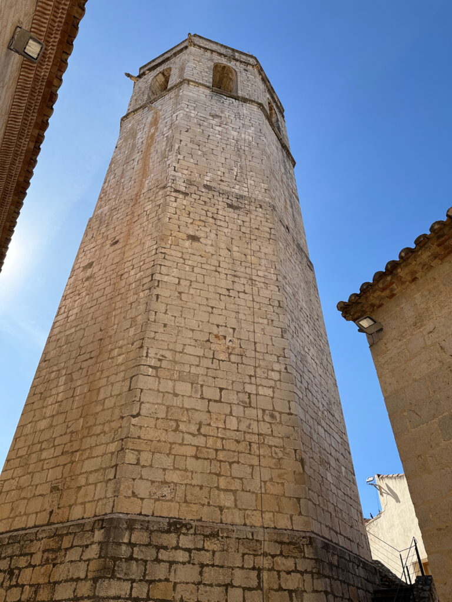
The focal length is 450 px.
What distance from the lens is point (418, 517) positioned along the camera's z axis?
12.2ft

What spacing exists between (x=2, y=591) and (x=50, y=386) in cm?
263

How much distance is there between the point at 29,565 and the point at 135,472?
149 cm

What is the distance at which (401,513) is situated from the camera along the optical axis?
14.5m

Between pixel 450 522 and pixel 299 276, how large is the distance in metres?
6.17

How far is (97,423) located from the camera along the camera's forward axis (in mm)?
5602

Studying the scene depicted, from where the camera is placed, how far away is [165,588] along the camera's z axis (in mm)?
4352

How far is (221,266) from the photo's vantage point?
7.46m

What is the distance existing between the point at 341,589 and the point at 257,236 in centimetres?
562

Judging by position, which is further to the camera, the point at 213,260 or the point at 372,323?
the point at 213,260

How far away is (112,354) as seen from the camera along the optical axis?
6.29 m

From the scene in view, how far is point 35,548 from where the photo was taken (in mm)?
4930

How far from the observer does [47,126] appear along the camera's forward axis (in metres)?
4.85

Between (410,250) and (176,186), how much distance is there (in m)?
4.92

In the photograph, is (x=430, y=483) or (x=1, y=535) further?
(x=1, y=535)

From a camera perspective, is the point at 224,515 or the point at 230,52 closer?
the point at 224,515

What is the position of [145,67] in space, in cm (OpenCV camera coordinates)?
(-256, -739, 1409)

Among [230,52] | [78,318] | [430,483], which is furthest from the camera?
[230,52]

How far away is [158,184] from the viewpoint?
338 inches

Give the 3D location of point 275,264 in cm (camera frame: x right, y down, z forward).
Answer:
(89, -66, 805)

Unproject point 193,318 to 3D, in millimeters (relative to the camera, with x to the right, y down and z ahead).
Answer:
(-479, 254, 6539)

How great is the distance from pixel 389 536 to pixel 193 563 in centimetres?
1246

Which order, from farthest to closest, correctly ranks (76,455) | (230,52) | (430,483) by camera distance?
(230,52)
(76,455)
(430,483)
